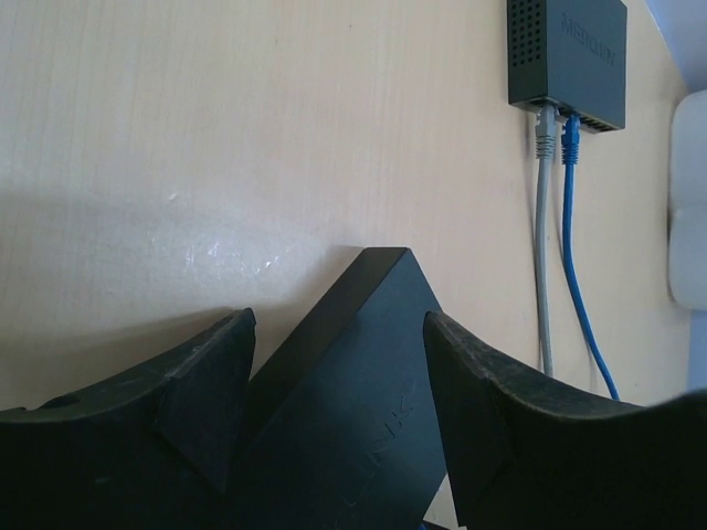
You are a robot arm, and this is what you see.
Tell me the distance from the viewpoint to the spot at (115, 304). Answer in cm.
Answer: 12.0 cm
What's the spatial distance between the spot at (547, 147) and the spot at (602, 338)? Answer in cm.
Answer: 22.5 cm
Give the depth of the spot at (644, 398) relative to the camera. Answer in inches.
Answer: 20.9 in
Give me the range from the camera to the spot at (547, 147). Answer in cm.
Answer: 28.1 cm
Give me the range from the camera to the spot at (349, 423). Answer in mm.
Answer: 149 mm
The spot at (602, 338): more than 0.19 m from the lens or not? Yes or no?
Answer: yes
